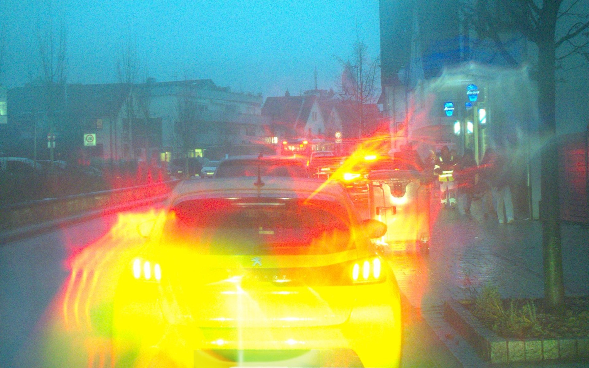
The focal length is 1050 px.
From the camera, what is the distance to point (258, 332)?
5.67m

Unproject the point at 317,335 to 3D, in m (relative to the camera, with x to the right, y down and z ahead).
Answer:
(0.14, 0.84, 5.71)

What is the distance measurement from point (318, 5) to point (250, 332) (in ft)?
5.90

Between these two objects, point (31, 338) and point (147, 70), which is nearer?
point (31, 338)

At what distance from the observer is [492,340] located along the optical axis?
8.31 meters

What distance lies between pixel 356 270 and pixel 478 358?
9.23 ft

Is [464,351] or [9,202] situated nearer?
[464,351]

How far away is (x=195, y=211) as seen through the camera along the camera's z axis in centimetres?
590

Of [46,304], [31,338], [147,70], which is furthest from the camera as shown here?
[147,70]

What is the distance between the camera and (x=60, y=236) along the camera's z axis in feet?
69.9

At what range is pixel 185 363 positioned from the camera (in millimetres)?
5601

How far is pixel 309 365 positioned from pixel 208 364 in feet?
1.76

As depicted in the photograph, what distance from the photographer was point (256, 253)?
5.74 metres

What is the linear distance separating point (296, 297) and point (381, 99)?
31.5 m

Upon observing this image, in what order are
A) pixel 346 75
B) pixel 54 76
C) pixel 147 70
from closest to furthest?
1. pixel 54 76
2. pixel 346 75
3. pixel 147 70

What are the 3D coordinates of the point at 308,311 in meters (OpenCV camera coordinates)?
(0.09, 0.71, 5.69)

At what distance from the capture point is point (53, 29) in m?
30.4

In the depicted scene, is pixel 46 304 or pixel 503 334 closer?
pixel 503 334

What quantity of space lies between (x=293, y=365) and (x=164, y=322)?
0.74 m

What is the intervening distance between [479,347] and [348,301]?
3280 millimetres

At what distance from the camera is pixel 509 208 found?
2272 centimetres

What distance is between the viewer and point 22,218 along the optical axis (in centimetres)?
2244

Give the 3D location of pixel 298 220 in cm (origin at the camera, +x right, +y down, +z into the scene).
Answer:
(3, 23, 599)
